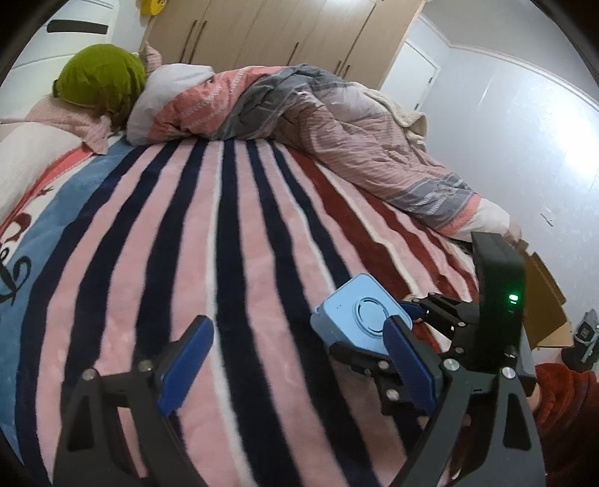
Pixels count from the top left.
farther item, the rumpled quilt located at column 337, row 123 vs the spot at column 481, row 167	the spot at column 481, row 167
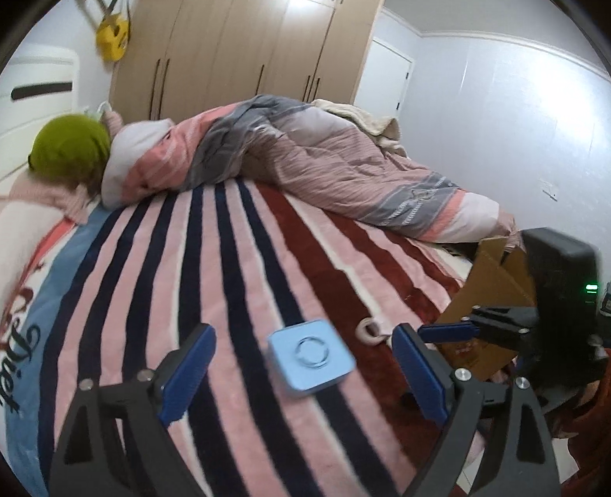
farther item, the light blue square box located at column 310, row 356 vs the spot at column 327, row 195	the spot at column 327, row 195
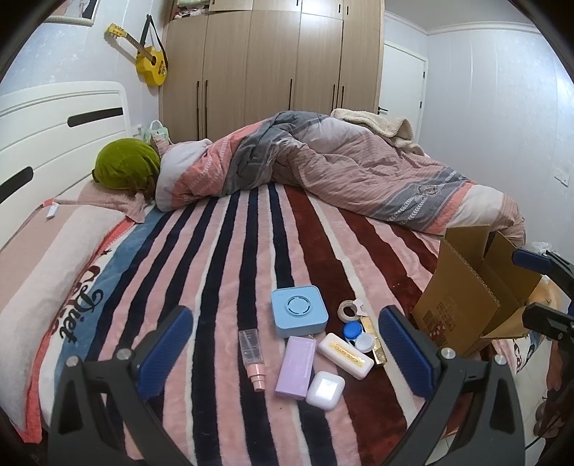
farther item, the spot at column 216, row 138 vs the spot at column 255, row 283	the spot at column 216, row 138
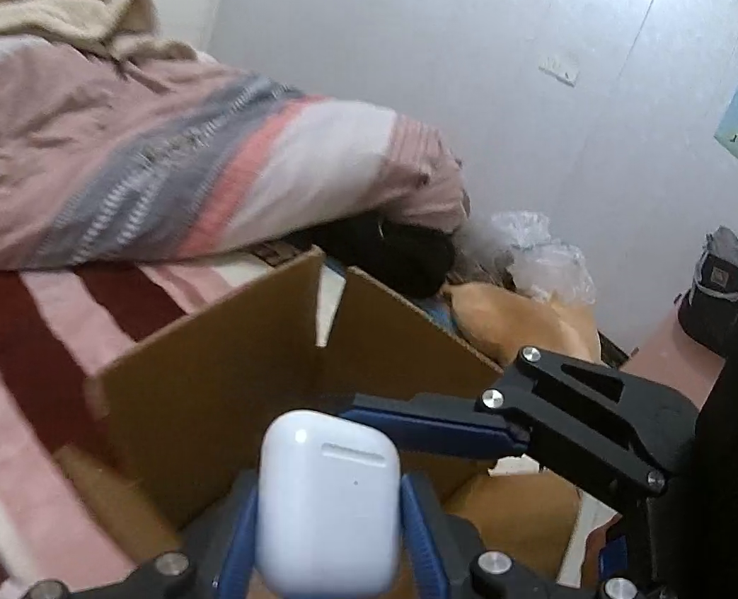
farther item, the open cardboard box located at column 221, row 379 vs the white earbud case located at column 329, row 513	the open cardboard box
